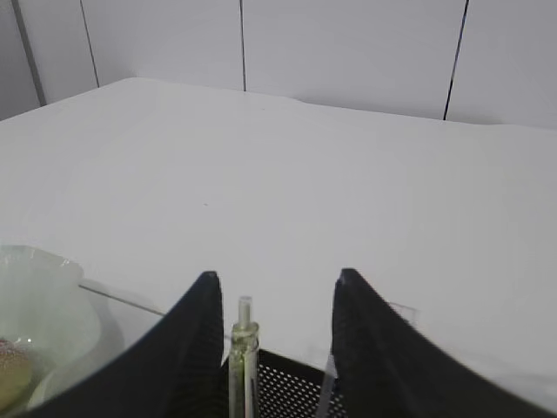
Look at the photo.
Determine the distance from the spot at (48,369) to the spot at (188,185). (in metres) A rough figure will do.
0.29
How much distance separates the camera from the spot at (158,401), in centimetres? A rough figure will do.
6
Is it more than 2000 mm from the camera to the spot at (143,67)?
no
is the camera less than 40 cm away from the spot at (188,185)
no
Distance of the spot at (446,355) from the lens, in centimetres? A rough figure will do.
8
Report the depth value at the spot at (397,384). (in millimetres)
67
